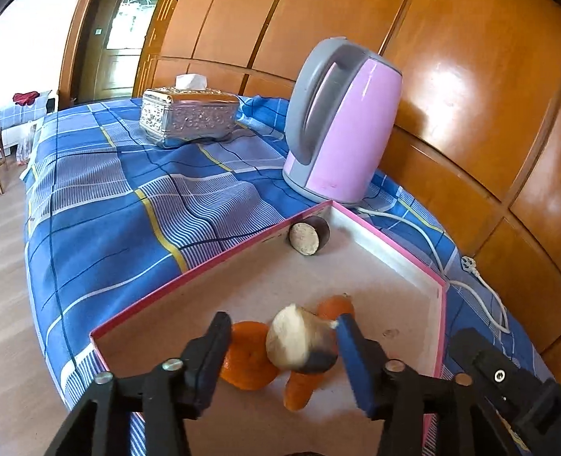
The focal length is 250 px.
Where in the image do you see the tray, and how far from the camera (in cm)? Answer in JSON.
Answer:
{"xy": [191, 275], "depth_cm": 14.9}

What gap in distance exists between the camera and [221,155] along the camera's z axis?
41.2 cm

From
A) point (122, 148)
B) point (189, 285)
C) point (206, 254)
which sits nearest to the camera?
point (189, 285)

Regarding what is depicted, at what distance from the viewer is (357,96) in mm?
281

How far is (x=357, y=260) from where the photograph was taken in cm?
27.6

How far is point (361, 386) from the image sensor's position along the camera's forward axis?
68mm

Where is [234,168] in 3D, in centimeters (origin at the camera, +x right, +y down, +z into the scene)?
(-7.2, -9.4, 37.5)

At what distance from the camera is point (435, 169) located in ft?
1.401

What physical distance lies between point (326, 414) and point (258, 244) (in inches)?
5.69

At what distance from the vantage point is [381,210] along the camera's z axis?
0.431 meters

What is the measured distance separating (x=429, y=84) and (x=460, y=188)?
0.757ft

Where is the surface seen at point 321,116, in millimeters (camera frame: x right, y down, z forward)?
(55, -152, 305)

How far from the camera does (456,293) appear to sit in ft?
0.920

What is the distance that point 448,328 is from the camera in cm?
24.2

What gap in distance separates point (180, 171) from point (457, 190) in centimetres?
51.1

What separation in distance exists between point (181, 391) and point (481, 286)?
0.517 m

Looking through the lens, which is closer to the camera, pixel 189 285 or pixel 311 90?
pixel 189 285

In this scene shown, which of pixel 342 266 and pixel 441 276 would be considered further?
pixel 441 276
